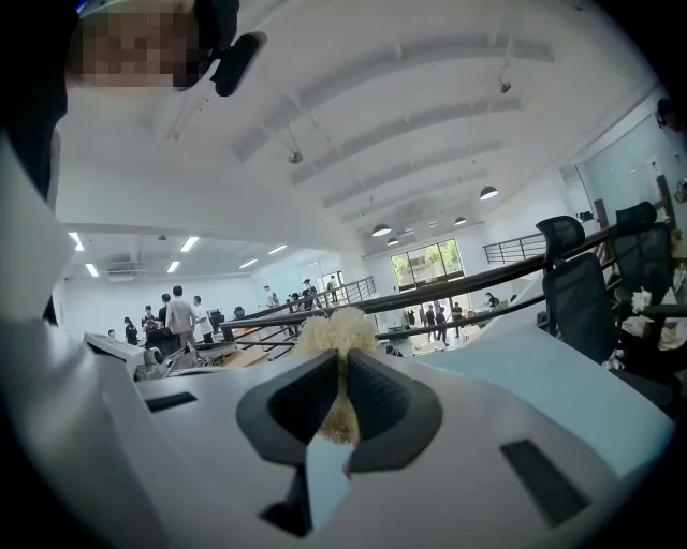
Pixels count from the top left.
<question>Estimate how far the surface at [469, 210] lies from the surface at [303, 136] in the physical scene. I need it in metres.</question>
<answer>6.325 m.</answer>
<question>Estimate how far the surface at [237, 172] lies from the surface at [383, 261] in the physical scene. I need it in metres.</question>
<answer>5.806 m.</answer>
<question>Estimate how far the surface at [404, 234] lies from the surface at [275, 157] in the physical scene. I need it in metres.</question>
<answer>5.322 m.</answer>
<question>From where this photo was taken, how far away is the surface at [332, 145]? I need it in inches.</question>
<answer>108.4 in.</answer>
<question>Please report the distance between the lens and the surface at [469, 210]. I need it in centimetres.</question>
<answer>511.4 cm.</answer>
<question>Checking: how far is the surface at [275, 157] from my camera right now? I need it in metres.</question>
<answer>2.621 m.</answer>
